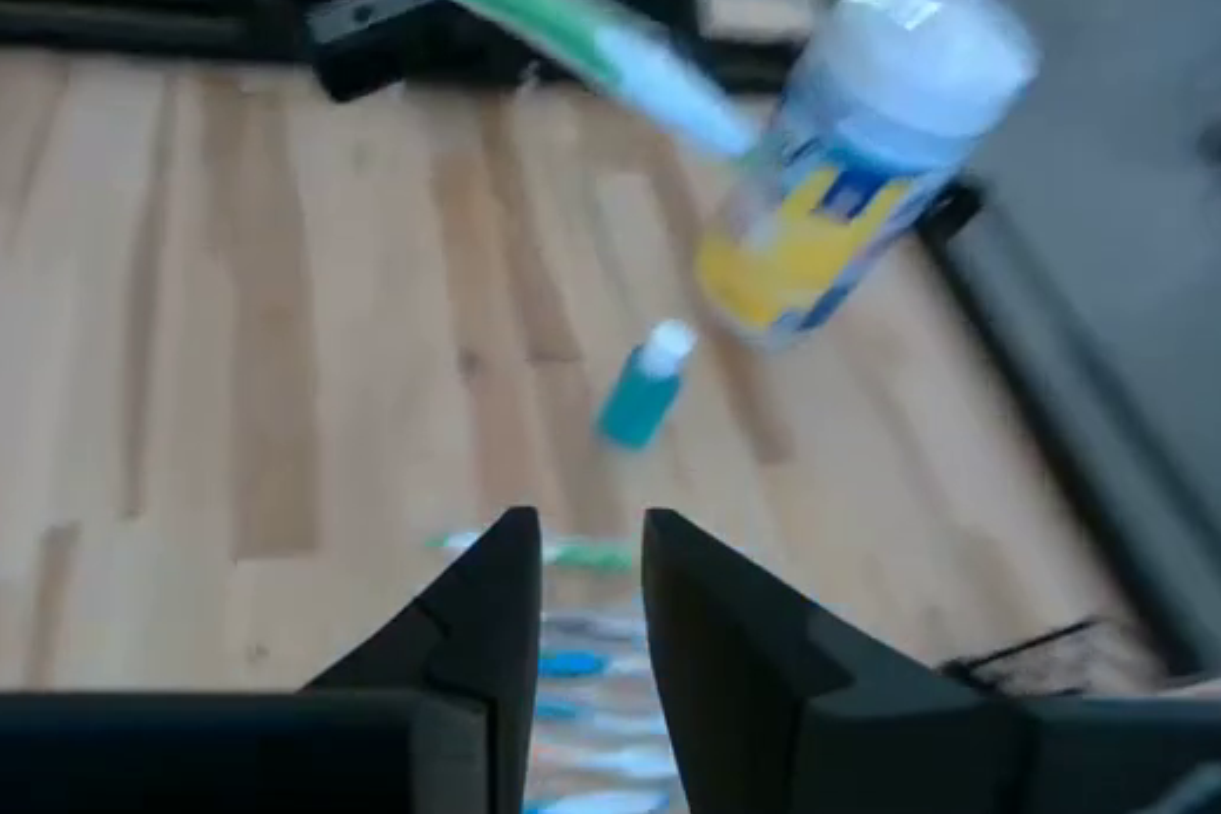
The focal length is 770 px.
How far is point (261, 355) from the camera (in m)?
0.46
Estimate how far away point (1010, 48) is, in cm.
39.5
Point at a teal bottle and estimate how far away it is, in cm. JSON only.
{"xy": [646, 385], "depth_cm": 42.5}
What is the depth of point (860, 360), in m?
0.55
